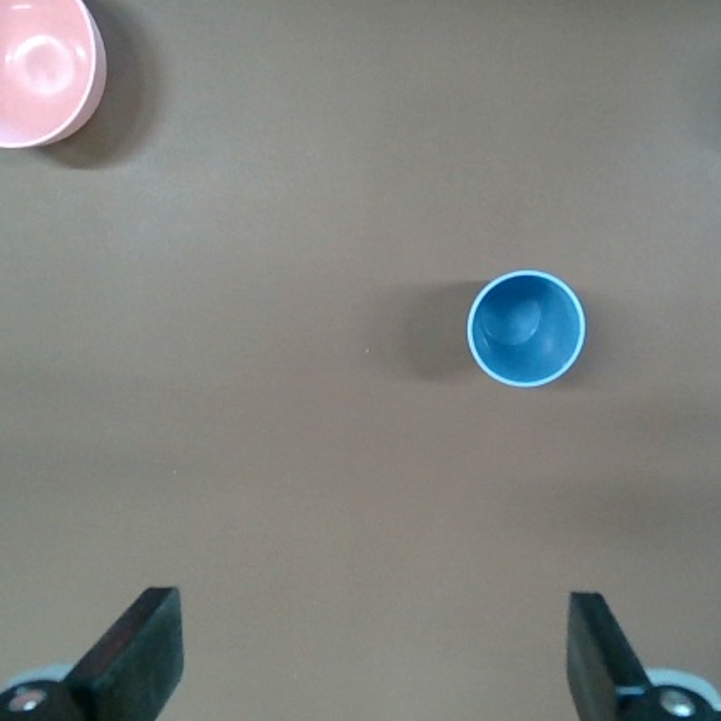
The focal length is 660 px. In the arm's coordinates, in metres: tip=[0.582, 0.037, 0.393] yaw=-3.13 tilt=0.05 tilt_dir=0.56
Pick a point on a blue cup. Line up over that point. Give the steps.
Blue cup: pixel (527, 322)
Going straight down, the gripper lands at: (425, 373)
Offset right in the image ~ 0.086 m
Offset up in the image ~ 0.043 m
Image right, in the arm's axes = (cos(yaw), sin(yaw)) = (cos(-3.13), sin(-3.13)) = (-1.000, -0.012)
Image up, in the arm's axes = (-sin(yaw), cos(yaw)) = (0.012, -1.000)
Move = offset right * image right + offset up * image up = 0.086 * (-1.000, -0.012) + 0.043 * (0.012, -1.000) = (-0.085, -0.044) m
New position = tip + move = (0.582, 0.037) + (-0.085, -0.044) = (0.497, -0.007) m
Distance to move = sqrt((-0.085)**2 + (-0.044)**2) = 0.096 m
Lined up before the move (within 0.02 m)? 0.096 >= 0.02, so no
